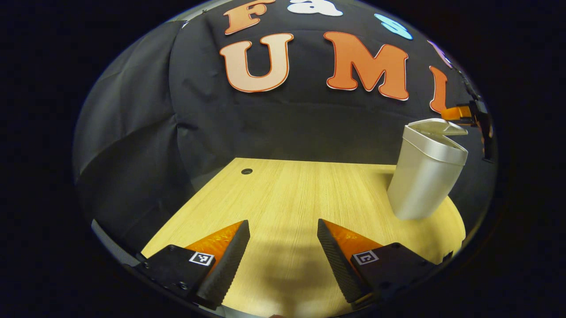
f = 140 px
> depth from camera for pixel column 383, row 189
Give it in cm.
Around 44.8 centimeters.
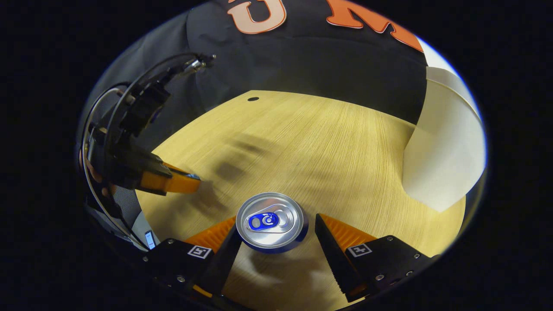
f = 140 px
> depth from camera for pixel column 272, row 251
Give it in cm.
Around 9.4 centimeters.
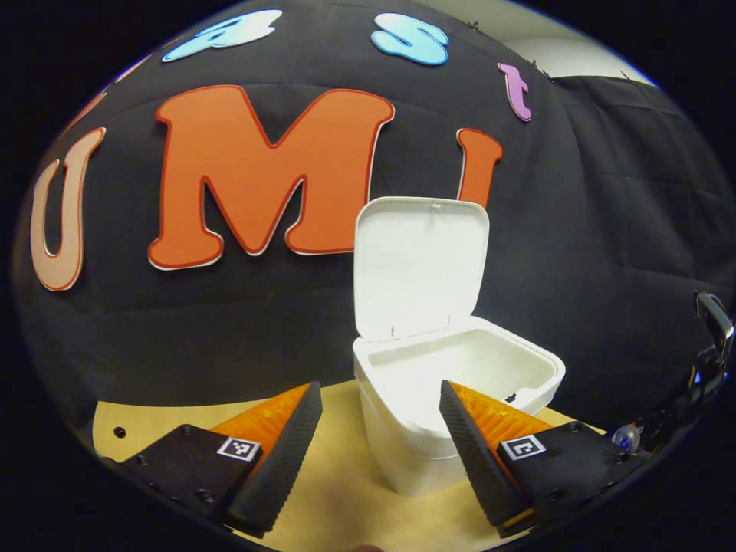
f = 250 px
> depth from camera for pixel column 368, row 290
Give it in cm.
Around 28.4 centimeters.
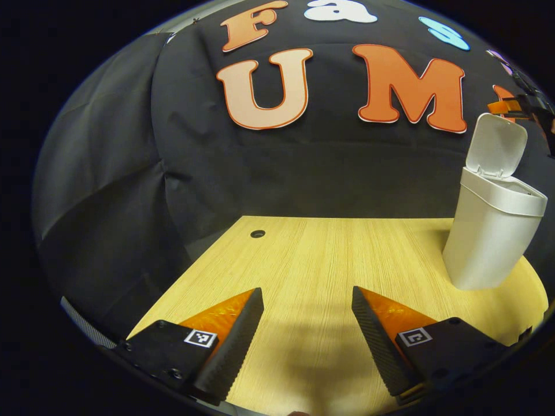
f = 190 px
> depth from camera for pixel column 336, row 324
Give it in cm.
Around 26.8 centimeters.
